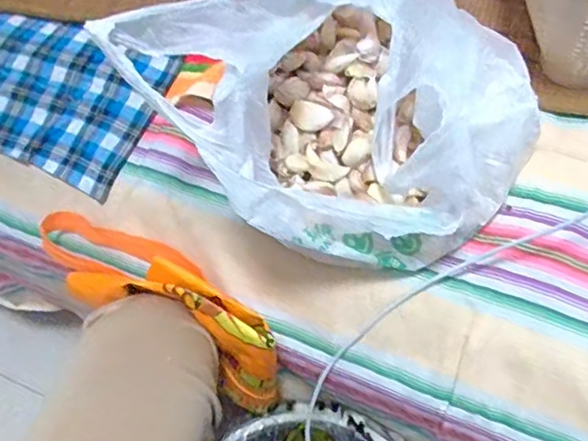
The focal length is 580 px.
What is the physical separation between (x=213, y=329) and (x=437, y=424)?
0.620 feet

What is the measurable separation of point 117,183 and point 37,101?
0.399 feet

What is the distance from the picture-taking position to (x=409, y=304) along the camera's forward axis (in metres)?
0.423

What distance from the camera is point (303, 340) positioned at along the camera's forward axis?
462mm

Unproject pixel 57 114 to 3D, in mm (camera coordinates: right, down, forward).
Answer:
(-214, -97, 544)

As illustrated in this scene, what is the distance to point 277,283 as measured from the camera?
46.4cm

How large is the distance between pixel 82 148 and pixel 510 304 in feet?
1.266

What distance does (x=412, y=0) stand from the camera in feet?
1.322

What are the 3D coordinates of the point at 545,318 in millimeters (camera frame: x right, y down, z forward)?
(180, 70, 397)

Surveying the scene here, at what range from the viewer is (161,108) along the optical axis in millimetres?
325

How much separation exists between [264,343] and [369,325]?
0.080 metres

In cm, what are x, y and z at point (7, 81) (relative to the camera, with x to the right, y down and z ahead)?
(-26.5, -13.0, 56.0)

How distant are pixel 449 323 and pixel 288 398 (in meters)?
0.205

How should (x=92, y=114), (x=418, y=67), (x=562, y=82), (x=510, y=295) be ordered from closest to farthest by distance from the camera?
(x=418, y=67) → (x=510, y=295) → (x=562, y=82) → (x=92, y=114)

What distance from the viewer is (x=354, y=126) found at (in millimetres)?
436

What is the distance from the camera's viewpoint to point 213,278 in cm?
47.8

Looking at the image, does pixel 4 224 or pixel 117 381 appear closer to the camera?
pixel 117 381

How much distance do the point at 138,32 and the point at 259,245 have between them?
0.624ft

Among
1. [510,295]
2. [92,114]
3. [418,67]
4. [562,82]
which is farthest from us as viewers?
[92,114]

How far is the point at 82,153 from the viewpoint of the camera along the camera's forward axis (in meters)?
0.527

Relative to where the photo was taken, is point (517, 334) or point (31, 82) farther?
point (31, 82)

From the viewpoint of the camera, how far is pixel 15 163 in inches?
21.34

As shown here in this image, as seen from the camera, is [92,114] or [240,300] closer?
[240,300]
